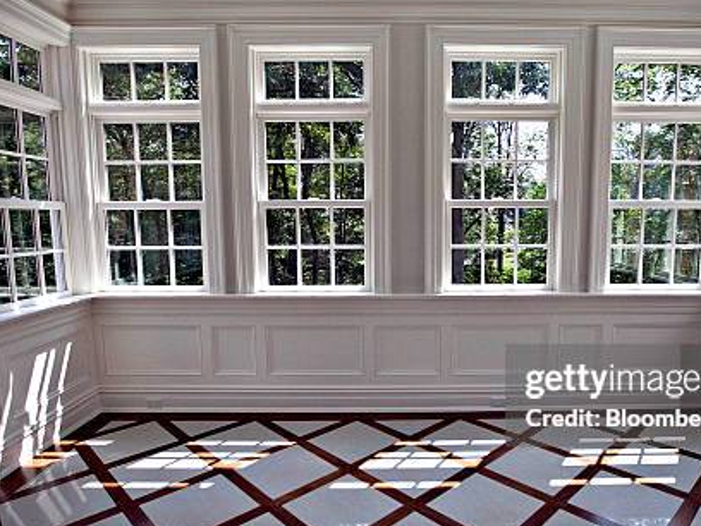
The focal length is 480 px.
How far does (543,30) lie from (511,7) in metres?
0.27

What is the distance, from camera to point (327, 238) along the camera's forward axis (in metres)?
3.66

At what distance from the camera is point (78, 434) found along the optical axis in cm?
344

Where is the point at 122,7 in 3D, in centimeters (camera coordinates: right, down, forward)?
(-153, -174, 360)

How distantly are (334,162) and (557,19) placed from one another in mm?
1845

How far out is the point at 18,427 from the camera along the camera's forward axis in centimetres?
309

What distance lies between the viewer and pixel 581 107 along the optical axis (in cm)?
328

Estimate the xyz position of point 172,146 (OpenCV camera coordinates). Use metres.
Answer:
(-1.26, -0.84, 3.74)

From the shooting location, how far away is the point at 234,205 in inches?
142

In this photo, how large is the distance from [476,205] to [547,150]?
67 cm

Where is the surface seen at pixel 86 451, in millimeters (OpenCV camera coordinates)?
(-1595, 1163, 3172)

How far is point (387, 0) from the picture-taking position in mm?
3347

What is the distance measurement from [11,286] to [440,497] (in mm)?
2879

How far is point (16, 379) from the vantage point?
311 cm

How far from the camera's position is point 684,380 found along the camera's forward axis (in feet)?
11.2

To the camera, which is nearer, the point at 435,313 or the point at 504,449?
the point at 504,449

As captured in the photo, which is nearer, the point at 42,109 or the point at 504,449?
the point at 504,449

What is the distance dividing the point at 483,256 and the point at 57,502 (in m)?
2.92

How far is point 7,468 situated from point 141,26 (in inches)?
114

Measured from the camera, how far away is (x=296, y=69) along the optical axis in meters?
3.60
